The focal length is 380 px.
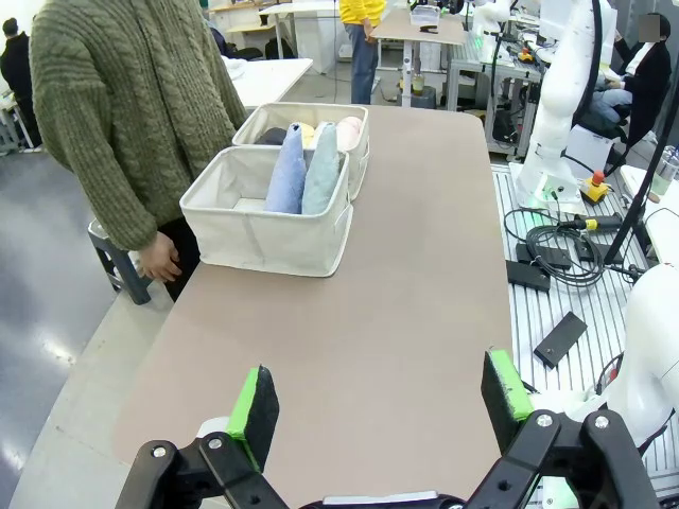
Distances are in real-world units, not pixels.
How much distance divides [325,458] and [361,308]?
0.262 meters

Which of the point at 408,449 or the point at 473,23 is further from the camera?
the point at 473,23

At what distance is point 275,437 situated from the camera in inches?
19.51

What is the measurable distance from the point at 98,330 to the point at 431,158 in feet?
5.759

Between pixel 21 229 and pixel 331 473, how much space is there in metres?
3.244

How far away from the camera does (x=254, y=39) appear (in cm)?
385.5

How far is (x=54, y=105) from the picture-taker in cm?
49.7

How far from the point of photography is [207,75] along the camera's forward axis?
2.512ft

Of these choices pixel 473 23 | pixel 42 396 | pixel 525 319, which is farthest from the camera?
pixel 473 23

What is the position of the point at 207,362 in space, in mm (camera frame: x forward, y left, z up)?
(584, 210, -168)

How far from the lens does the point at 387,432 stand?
0.495m

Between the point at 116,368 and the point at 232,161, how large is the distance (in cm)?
129.4

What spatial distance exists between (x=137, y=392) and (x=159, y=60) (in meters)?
0.613

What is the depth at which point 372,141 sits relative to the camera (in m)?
1.032

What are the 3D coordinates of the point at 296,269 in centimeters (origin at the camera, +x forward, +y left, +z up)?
(69.5, 7.3, -2.1)

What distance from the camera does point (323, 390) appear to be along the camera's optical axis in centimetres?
54.4

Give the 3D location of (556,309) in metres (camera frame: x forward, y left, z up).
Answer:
(0.785, -0.507, -0.118)

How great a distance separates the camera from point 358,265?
28.11 inches

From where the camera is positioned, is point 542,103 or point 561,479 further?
point 542,103

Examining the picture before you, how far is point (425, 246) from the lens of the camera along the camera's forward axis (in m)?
0.741

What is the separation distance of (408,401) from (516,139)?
248.8cm

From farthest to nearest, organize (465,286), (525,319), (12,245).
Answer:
(12,245)
(525,319)
(465,286)

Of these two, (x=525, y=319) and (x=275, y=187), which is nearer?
(x=275, y=187)
